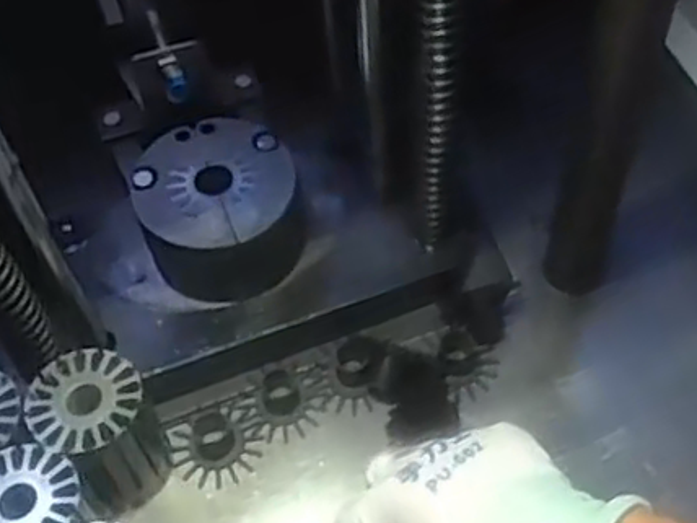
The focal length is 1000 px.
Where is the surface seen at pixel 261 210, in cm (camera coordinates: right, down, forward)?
(-4.6, -2.7, 54.0)

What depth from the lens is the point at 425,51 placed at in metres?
0.46

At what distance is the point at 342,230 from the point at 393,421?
117mm

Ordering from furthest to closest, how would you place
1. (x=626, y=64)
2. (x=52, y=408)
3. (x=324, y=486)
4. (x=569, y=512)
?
(x=324, y=486) → (x=52, y=408) → (x=626, y=64) → (x=569, y=512)

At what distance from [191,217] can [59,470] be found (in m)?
0.14

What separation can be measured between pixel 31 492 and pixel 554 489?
9.26 inches

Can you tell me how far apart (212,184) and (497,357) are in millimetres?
191

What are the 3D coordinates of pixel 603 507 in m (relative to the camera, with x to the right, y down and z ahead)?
(0.105, 0.102, 0.407)

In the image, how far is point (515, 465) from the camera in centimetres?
43.2

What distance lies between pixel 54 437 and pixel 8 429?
0.074 feet

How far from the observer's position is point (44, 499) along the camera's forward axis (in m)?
0.47

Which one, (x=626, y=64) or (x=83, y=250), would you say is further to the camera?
(x=83, y=250)

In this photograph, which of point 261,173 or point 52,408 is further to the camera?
point 261,173

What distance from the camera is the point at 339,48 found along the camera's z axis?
0.56 meters

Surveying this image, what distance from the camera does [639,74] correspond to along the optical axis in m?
0.45

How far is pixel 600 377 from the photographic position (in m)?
0.59

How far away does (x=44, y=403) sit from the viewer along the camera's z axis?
0.50 metres

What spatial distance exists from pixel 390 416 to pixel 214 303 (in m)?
0.12

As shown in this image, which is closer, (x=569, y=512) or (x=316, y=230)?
(x=569, y=512)

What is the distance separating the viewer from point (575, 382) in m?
0.58

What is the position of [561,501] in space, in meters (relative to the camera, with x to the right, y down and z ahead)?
(0.089, 0.101, 0.414)

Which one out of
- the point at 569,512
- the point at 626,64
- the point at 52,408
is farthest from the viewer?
the point at 52,408

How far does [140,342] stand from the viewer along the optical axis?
1.857 feet
